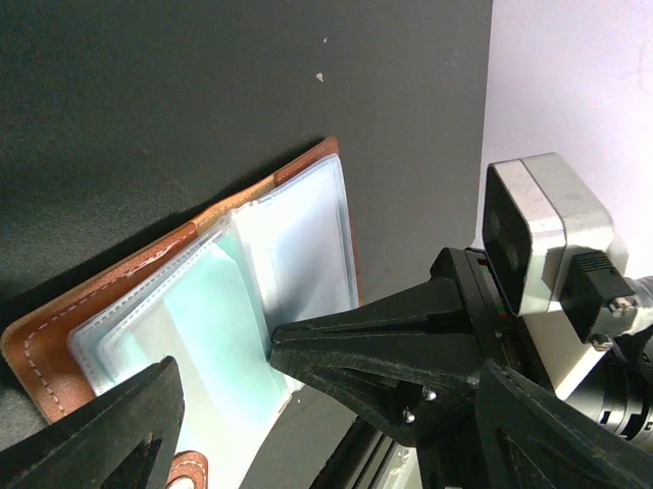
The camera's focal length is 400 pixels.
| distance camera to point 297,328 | 16.6 cm |
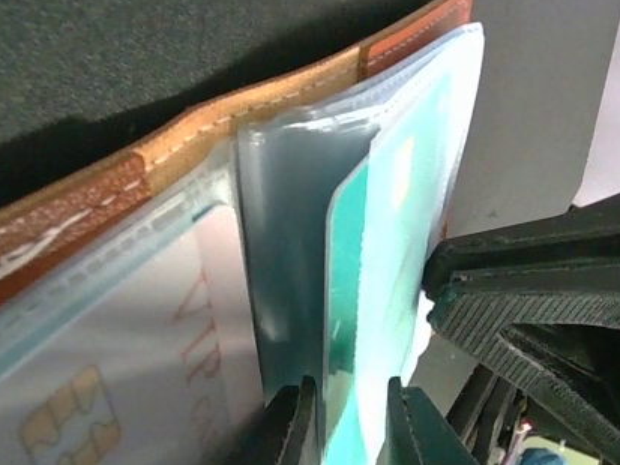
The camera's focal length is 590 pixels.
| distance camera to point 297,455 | 7.7 cm |
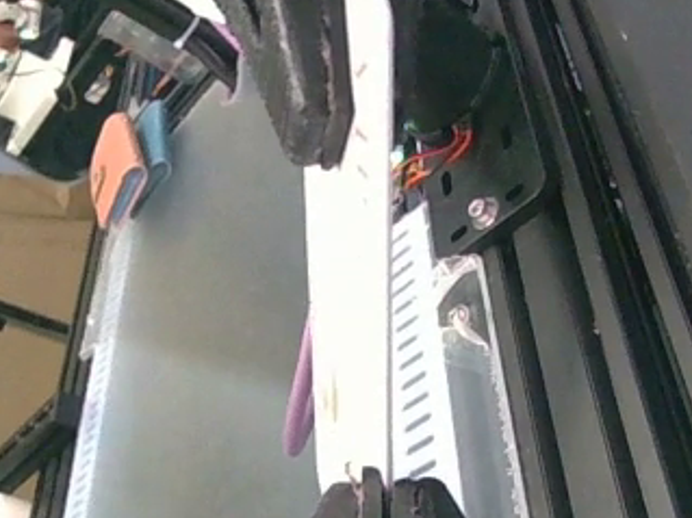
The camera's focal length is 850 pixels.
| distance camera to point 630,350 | 30.7 cm |
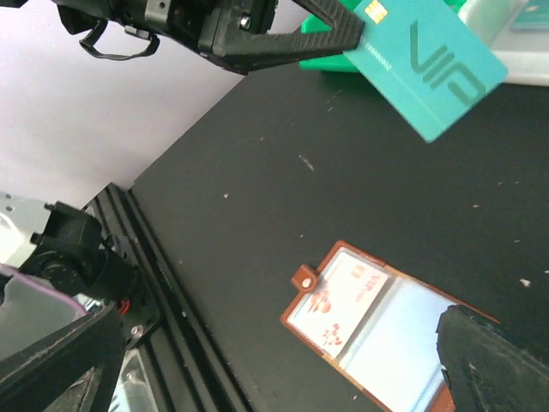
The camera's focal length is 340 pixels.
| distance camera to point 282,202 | 43.5 cm |
